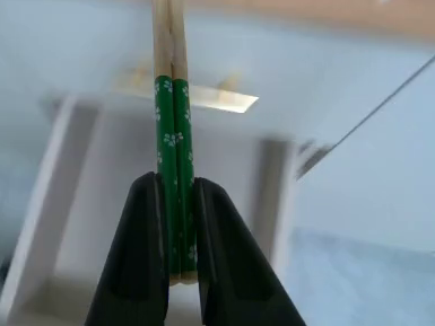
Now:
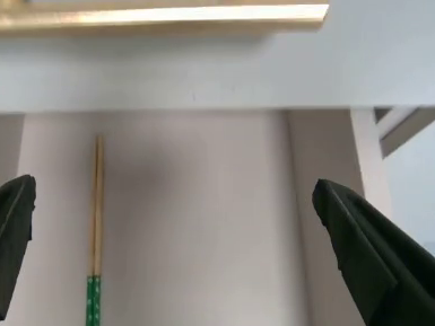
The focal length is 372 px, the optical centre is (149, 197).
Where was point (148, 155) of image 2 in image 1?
hidden
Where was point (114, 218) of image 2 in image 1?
[147, 171]
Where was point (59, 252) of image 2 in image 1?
[110, 185]
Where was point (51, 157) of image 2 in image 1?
[115, 125]
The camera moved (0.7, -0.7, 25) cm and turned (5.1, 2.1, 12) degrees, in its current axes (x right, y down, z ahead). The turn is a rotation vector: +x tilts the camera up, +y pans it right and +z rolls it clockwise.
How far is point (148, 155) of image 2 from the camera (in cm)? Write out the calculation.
Same point in image 1: hidden, so can't triangulate
Depth by eye ≈ 43.6 cm
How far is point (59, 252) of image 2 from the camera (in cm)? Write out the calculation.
Same point in image 1: (110, 185)
Lens distortion: small
With the camera's turn undone = (110, 185) rotated by (-5.1, -2.1, -12) degrees = (98, 228)
Disparity in x = 98 - 59 = 39 px
Pixels from centre = 98 - 149 = -51 px
Depth = (focal length × move right - pixels from centre × move ahead) / disparity = (372 × 0.7 - (-51) × 25) / 39 = (260.4 - (-1275)) / 39 = 1535.4 / 39 = 39.4 cm
